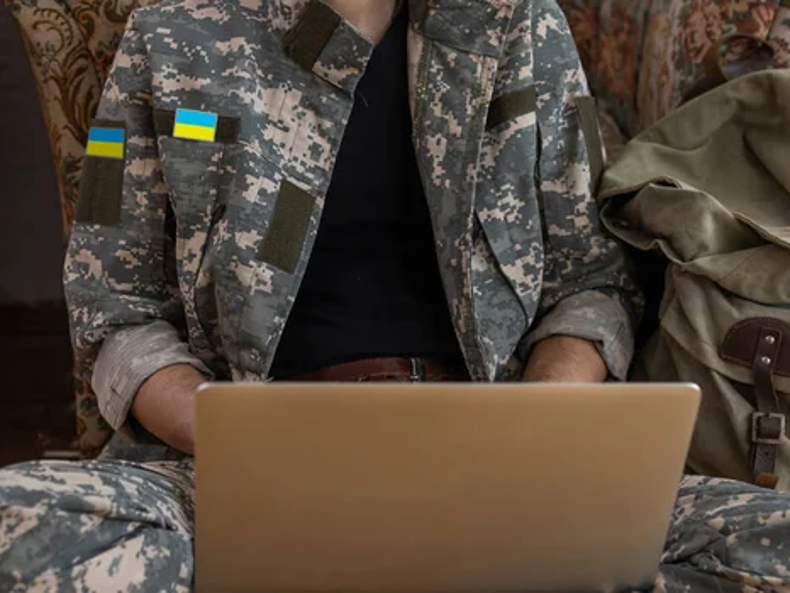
the leather backpack strap located at (767,365) distance from the black t-shirt located at (373,239): 0.4 meters
the brown leather belt located at (389,371) distance from the jacket pocket located at (511,197): 0.2 meters
the spot at pixel (748,324) distance from the jacket sleeve located at (122,246): 0.6 meters
